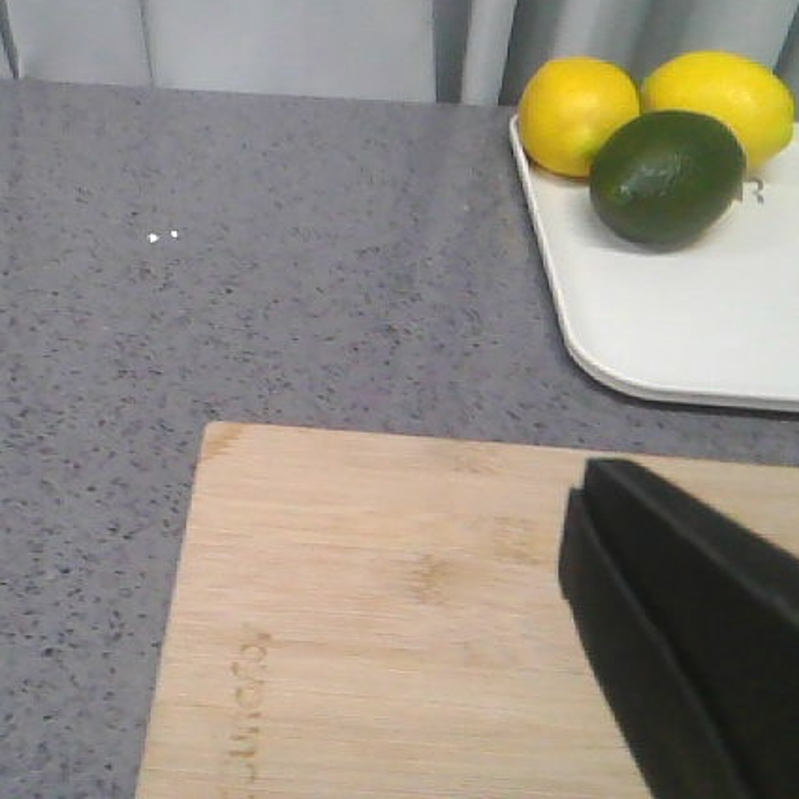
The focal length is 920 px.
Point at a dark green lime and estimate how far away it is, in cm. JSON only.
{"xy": [668, 173], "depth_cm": 44.2}
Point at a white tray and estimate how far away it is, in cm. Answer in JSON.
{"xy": [751, 318], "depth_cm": 43.5}
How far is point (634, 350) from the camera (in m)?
0.41
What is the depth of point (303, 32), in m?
0.60
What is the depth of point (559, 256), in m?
0.47
